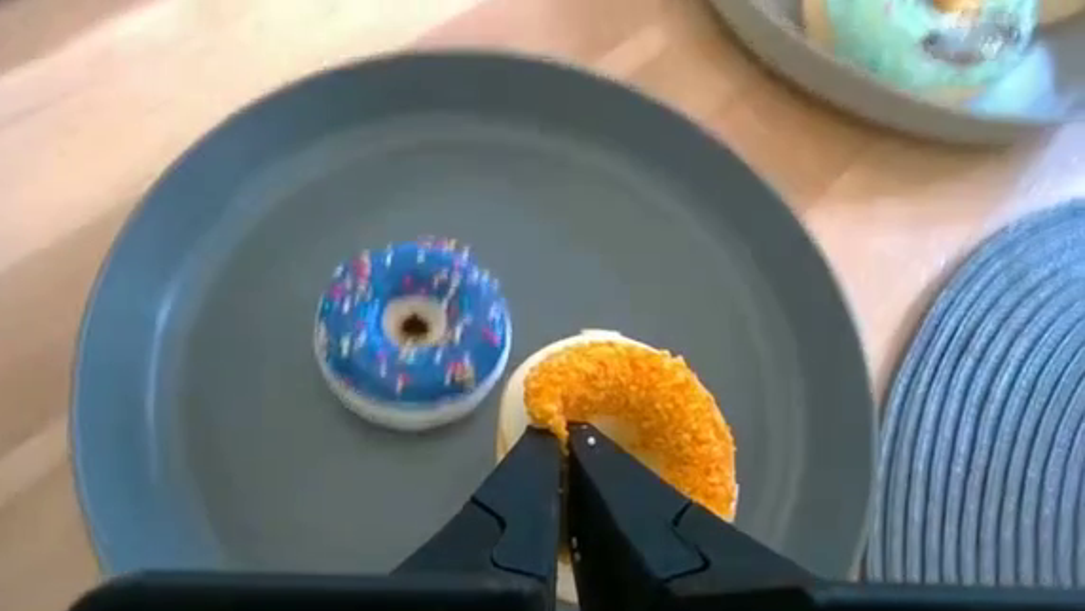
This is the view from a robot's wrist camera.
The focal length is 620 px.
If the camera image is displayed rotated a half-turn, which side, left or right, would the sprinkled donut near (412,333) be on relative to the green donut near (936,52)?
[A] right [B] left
A
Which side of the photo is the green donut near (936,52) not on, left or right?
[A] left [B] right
A
